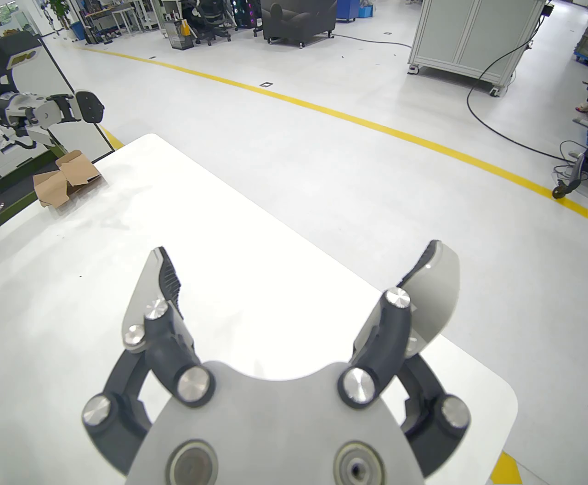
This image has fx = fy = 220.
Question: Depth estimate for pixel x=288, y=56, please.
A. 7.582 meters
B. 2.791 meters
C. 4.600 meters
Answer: B. 2.791 meters

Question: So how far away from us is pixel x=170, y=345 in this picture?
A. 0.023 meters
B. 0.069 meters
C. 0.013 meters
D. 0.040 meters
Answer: B. 0.069 meters

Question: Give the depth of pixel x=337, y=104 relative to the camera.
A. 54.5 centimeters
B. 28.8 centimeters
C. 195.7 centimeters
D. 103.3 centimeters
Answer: C. 195.7 centimeters

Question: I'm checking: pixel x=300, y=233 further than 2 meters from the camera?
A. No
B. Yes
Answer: A. No

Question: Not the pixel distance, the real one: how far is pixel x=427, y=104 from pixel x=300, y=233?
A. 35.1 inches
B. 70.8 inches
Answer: B. 70.8 inches

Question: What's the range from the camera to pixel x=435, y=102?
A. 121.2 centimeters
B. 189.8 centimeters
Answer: B. 189.8 centimeters

